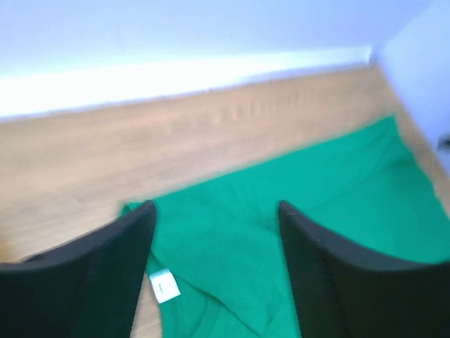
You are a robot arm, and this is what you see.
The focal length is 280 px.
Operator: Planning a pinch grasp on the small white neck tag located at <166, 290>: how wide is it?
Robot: 3.0 cm
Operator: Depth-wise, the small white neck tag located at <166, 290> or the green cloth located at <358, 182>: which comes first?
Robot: the small white neck tag
